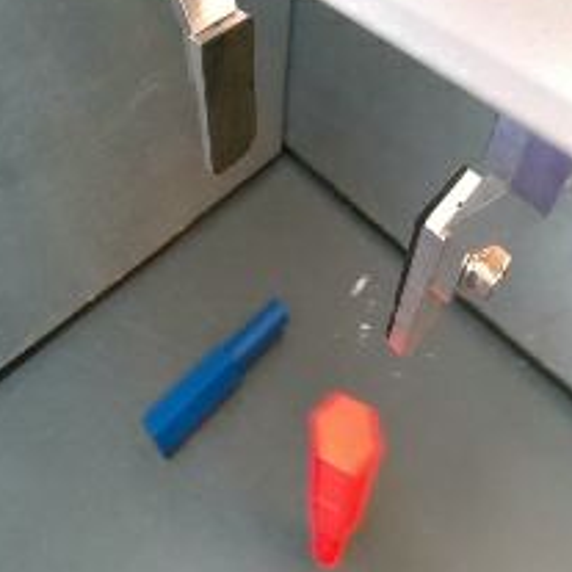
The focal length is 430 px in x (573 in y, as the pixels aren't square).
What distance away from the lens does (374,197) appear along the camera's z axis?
33.1cm

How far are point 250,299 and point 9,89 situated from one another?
0.18 m

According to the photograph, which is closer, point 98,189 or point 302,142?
point 98,189

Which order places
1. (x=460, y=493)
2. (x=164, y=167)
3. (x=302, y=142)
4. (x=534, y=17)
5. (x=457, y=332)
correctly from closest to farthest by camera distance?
1. (x=534, y=17)
2. (x=460, y=493)
3. (x=457, y=332)
4. (x=164, y=167)
5. (x=302, y=142)

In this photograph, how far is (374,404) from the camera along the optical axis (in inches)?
10.29

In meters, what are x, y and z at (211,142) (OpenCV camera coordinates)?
(-0.028, -0.041, 0.165)

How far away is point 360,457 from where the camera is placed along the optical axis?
0.460 feet

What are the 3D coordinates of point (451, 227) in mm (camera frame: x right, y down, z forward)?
(40, -10, 105)

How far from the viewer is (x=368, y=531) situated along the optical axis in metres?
0.22

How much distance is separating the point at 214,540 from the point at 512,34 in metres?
0.21

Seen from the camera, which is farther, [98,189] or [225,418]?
[98,189]

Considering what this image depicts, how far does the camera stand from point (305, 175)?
0.37 metres

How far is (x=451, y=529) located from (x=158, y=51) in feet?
0.99

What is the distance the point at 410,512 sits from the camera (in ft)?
0.75

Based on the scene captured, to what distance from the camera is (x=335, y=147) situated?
1.153 ft

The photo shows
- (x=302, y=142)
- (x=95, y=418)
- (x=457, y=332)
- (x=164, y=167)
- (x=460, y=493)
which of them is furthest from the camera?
(x=302, y=142)

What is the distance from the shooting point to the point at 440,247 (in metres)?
0.11

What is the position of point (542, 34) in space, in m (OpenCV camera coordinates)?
(0.037, -0.027, 0.063)

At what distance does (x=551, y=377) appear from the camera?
270mm

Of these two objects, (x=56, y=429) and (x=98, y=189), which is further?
(x=98, y=189)

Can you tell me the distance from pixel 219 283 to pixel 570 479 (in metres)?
0.23

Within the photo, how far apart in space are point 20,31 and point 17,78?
0.87 inches

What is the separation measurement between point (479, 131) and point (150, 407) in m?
0.25
